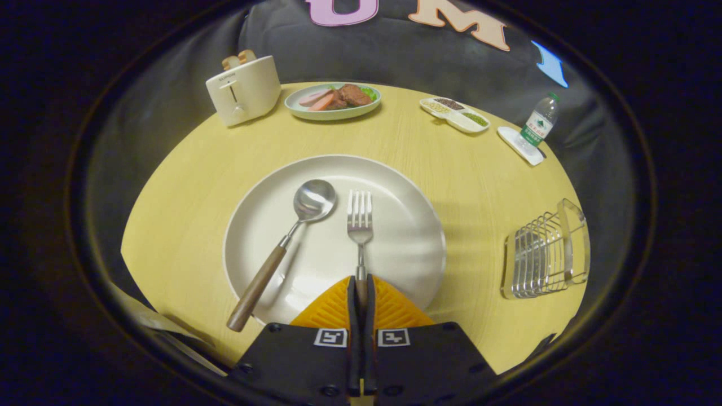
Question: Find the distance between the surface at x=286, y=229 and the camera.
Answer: 19.4 cm

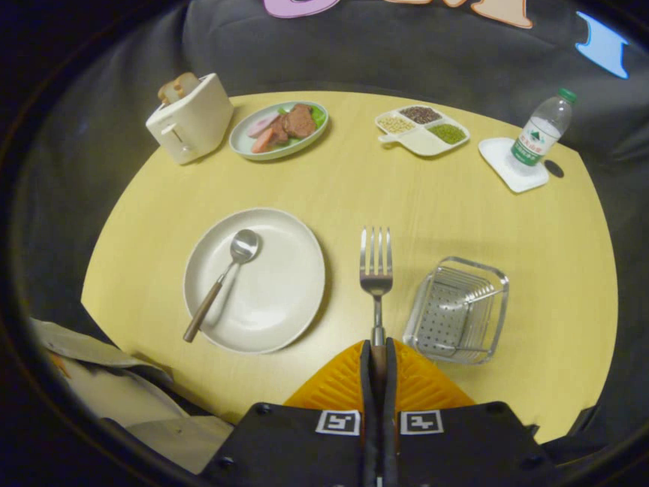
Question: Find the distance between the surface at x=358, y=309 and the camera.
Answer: 30.5 cm

